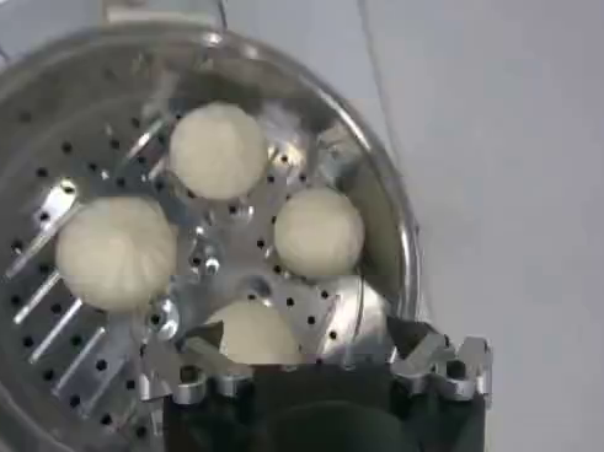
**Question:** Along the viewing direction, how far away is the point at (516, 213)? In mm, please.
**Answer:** 651

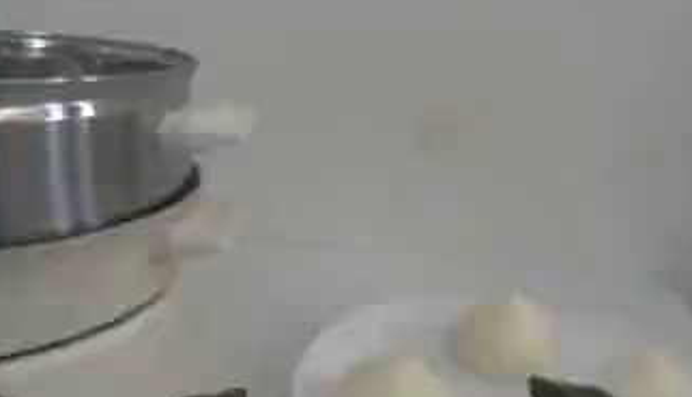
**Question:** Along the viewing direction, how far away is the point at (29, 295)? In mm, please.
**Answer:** 335

